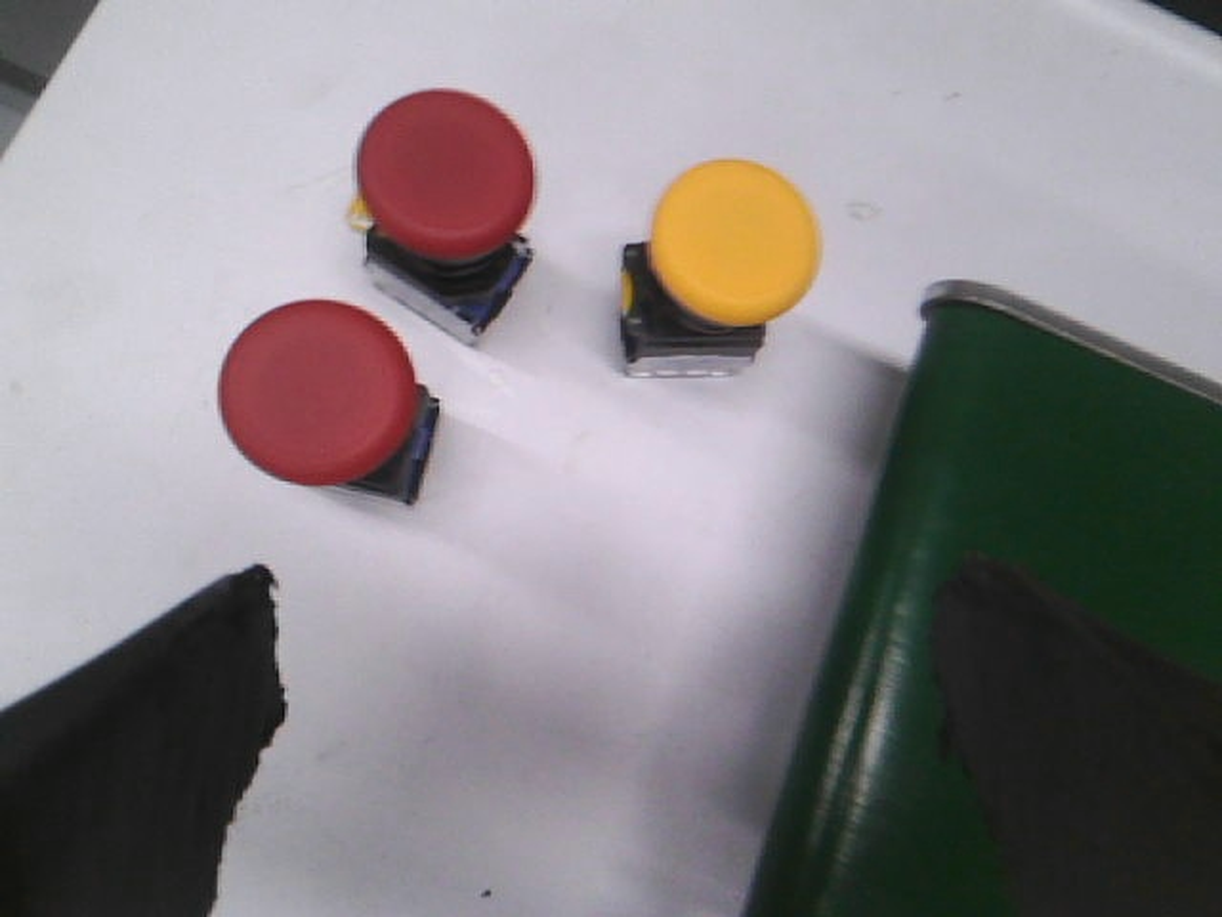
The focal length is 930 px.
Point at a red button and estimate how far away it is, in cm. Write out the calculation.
Position in the image: (319, 396)
Edges: (250, 324), (385, 459)
Apparent size = sqrt((385 - 250)**2 + (459 - 324)**2) = 191 px
Physical size ~ 3.9 cm
Distance = focal length * physical size / apparent size = 930 * 3.9 / 191 = 19.0 cm
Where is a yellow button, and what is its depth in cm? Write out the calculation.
Position in the image: (736, 247)
Edges: (650, 243), (820, 243)
Apparent size = 820 - 650 = 170 px
Physical size ~ 3.7 cm
Distance = focal length * physical size / apparent size = 930 * 3.7 / 170 = 20.2 cm
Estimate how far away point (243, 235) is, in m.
0.265
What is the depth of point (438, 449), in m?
0.261
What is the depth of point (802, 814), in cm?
19.0
